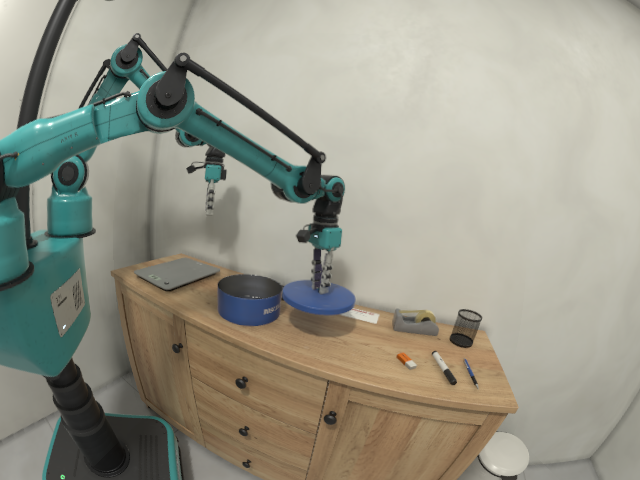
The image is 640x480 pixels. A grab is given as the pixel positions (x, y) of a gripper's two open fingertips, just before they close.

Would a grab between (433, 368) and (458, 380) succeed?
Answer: Yes

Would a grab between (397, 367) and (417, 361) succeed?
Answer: Yes

